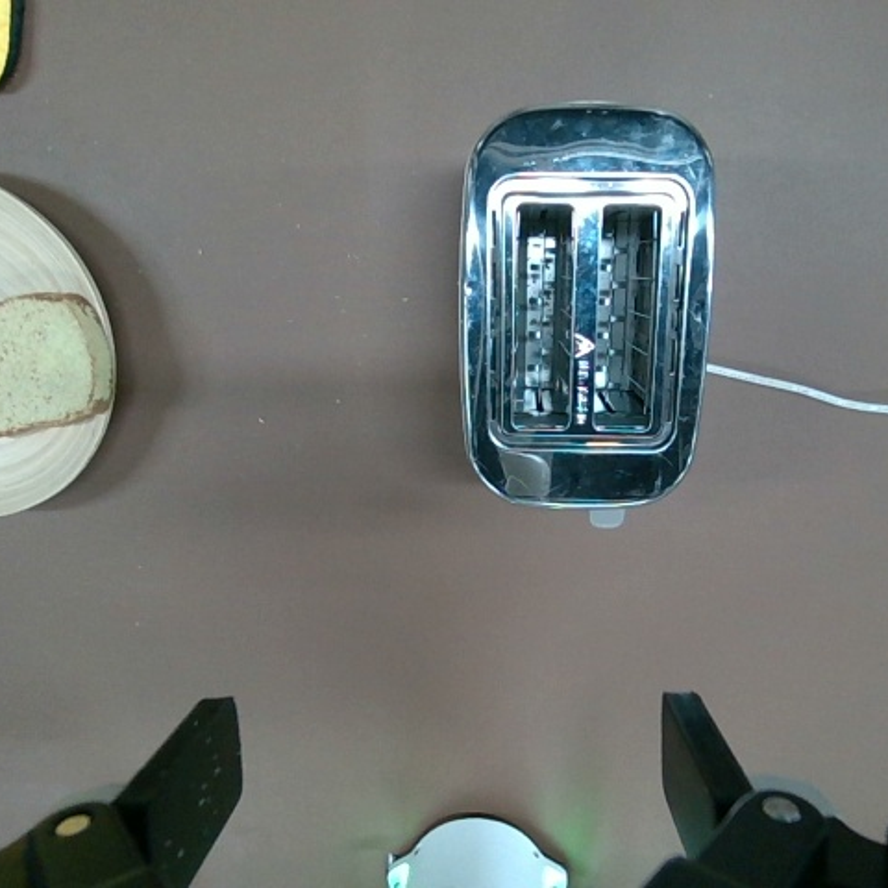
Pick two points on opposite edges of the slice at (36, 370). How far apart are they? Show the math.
Physical span: about 10.8 cm
Edges: (22, 297), (48, 426)
Span in pixels = sqrt((48 - 22)^2 + (426 - 297)^2) = 132 px
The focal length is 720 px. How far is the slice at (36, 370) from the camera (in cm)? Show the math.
Distance from the camera = focal length * physical span / span in pixels = 720 * 10.8 / 132 = 58.9 cm
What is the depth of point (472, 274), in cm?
43.8
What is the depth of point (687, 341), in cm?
44.5
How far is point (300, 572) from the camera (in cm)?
68.3
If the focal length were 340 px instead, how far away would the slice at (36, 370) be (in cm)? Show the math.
Distance from the camera = focal length * physical span / span in pixels = 340 * 10.8 / 132 = 27.8 cm
